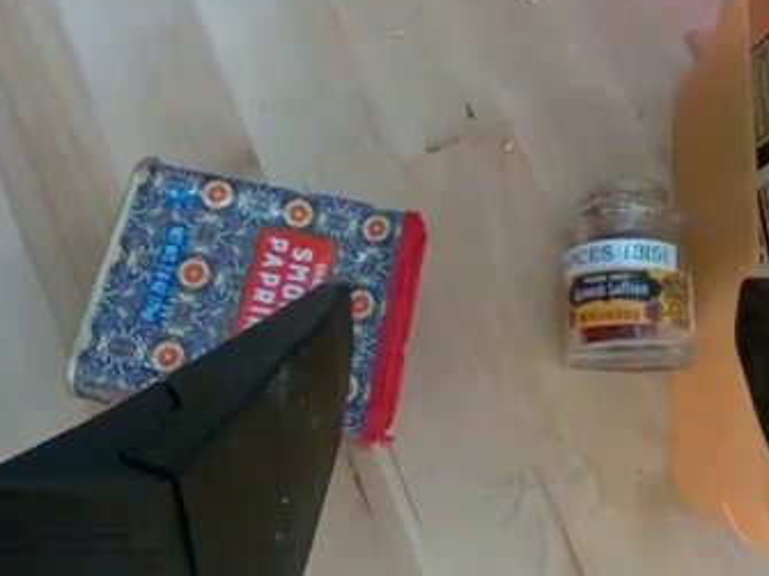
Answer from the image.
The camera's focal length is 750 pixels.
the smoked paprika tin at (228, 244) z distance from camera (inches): 8.1
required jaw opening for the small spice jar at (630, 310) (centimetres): 3.8
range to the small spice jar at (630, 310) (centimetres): 22.7
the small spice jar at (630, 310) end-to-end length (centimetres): 6.1
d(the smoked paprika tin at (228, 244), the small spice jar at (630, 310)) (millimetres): 118
